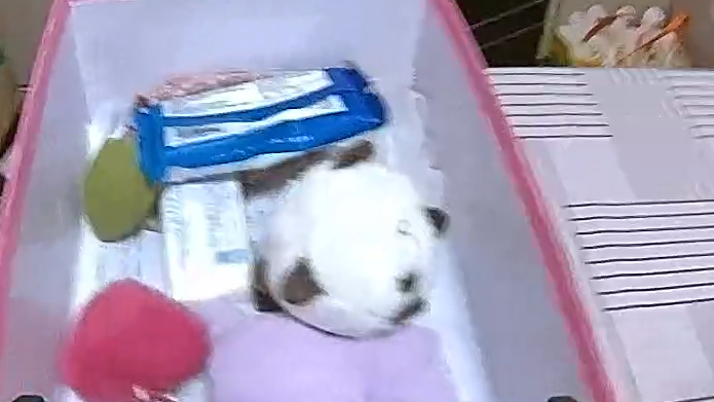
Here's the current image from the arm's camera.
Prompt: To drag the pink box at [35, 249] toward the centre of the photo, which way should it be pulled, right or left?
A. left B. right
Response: B

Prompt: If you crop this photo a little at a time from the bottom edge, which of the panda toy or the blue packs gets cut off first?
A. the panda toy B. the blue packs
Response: A

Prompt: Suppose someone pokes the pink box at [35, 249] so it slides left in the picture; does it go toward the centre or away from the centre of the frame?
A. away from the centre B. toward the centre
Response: A

